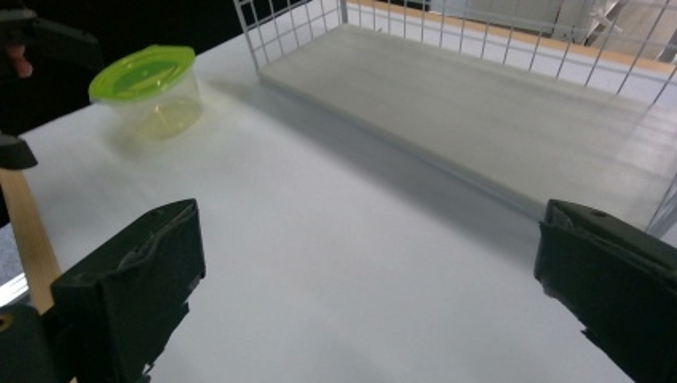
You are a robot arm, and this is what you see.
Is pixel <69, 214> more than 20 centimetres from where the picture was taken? Yes.
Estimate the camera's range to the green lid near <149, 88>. Somewhere near 32.8 centimetres.
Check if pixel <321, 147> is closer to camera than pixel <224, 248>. No.
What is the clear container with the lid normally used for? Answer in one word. Storage
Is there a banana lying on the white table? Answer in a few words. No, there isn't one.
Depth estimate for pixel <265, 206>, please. 28.7 centimetres or so.
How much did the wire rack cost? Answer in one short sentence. The photo can't tell me what it cost.
